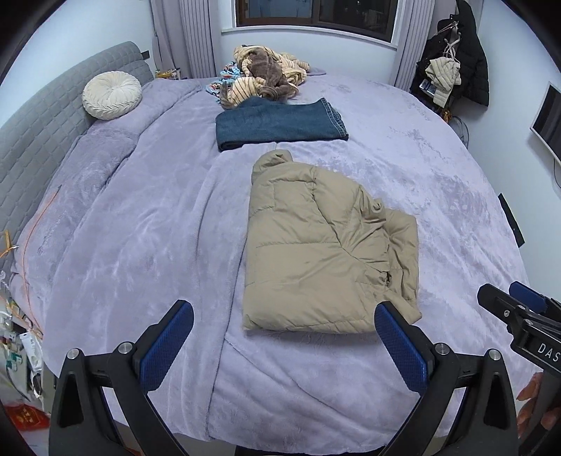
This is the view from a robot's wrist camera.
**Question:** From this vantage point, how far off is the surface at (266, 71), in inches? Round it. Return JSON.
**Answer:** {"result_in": 28}

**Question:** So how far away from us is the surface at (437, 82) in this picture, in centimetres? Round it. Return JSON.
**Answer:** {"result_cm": 104}

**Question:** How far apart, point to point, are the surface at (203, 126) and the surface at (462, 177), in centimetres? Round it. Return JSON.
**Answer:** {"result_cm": 100}

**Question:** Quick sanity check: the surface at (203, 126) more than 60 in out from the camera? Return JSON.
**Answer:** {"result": false}

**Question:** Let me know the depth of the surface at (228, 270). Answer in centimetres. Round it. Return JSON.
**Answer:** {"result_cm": 41}

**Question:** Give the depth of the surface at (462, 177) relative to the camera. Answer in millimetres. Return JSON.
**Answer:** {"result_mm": 603}

